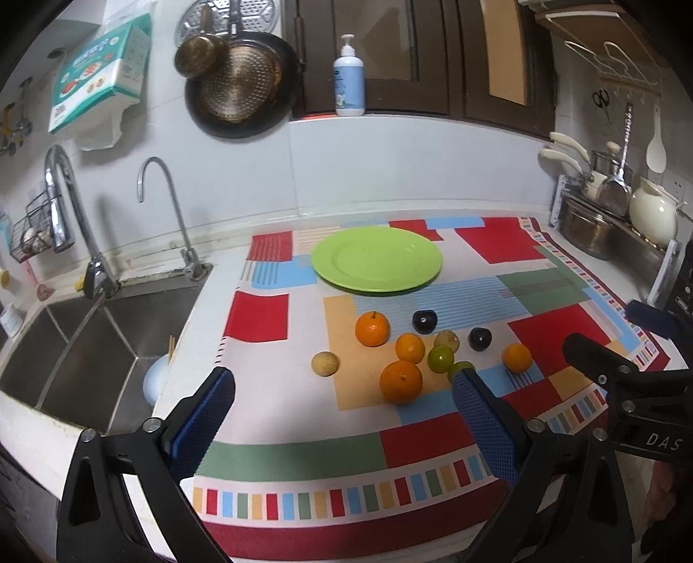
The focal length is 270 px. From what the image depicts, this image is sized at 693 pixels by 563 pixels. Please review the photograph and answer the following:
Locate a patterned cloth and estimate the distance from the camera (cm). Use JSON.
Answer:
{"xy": [485, 247], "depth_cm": 48.7}

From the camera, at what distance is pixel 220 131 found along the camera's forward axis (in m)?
0.39

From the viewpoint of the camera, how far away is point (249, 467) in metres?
0.19

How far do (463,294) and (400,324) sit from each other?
0.12 metres

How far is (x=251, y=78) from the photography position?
1.065 ft

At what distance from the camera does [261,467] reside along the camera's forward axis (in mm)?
188

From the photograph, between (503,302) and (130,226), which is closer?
(503,302)

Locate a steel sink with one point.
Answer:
(87, 347)

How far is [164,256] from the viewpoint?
1.716ft

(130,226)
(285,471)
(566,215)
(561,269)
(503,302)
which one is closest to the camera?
(285,471)

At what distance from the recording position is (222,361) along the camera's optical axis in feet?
0.89

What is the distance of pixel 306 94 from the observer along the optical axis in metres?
0.44

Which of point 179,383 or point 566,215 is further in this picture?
point 566,215

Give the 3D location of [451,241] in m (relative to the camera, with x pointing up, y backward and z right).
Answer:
(0.107, -0.508, 0.221)

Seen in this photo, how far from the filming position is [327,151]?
1.540 ft

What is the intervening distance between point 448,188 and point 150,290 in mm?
695

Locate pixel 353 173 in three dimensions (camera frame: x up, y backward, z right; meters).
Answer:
(0.246, -0.502, 0.019)

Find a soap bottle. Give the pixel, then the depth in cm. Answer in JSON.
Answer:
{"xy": [349, 78], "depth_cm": 38.5}

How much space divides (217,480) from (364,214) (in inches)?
20.57

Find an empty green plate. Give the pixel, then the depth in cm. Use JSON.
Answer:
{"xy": [377, 260], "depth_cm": 44.7}

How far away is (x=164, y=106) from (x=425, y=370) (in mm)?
647
